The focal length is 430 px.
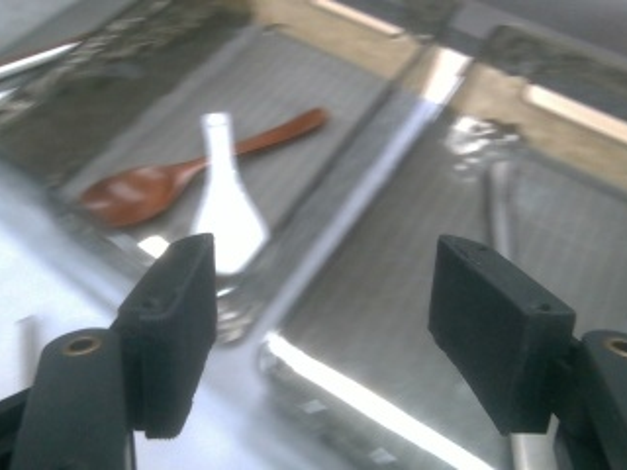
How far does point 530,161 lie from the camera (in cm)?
31.6

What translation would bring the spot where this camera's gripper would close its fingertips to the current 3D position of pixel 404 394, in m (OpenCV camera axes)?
(0.046, 0.078, 0.115)

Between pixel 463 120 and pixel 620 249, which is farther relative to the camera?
pixel 463 120

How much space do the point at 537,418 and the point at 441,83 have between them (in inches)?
11.99

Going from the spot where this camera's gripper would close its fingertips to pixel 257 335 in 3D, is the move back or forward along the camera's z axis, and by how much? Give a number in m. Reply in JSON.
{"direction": "forward", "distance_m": 0.125}

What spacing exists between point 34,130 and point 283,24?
0.221 m

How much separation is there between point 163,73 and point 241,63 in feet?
0.211

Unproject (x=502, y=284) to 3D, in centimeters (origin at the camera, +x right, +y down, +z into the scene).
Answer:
(3.4, 0.9, 7.9)

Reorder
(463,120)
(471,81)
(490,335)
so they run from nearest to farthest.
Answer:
(490,335), (471,81), (463,120)

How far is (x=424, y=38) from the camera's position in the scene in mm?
317

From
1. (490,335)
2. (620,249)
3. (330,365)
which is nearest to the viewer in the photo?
(490,335)

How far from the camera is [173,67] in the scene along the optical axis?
0.335 metres

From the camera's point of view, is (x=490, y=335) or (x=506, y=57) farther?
(x=506, y=57)

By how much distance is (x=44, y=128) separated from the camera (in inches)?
11.66

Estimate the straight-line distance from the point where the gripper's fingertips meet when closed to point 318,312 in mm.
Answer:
138

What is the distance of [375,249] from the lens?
27.0 cm

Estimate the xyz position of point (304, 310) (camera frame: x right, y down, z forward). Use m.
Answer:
(-0.005, 0.043, 0.245)

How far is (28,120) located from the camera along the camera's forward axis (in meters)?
0.300

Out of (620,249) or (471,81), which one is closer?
(620,249)

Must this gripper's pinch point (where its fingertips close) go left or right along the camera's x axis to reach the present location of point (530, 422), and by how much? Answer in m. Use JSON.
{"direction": "right", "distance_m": 0.036}

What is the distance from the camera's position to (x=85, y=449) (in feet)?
0.150

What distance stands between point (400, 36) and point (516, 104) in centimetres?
9.8

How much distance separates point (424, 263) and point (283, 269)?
9.3 cm

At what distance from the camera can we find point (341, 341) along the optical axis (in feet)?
0.784

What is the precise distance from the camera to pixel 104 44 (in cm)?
32.3

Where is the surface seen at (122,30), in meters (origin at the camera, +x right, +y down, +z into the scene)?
(-0.149, -0.160, 0.322)
